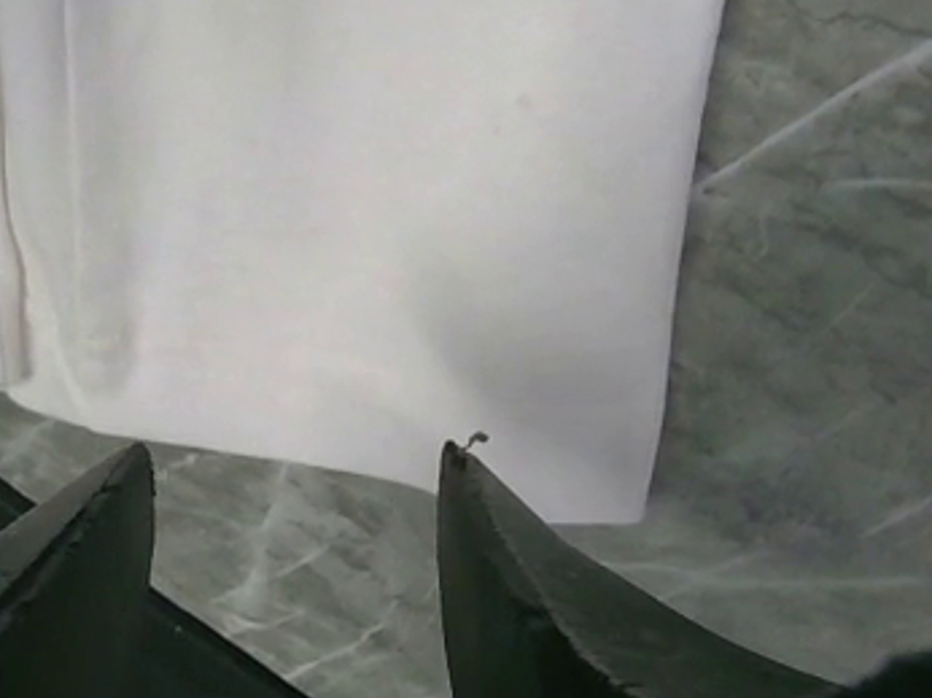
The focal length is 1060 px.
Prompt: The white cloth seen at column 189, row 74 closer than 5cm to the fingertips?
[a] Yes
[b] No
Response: b

